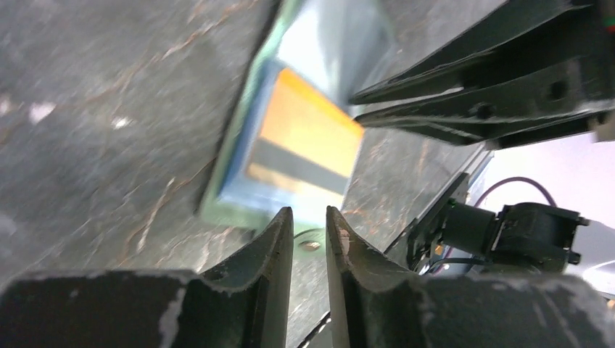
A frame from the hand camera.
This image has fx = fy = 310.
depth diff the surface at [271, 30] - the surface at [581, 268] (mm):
-159
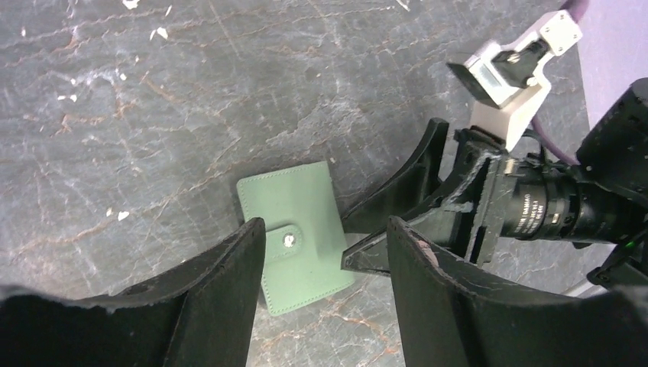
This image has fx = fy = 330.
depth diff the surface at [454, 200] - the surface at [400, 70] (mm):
-129
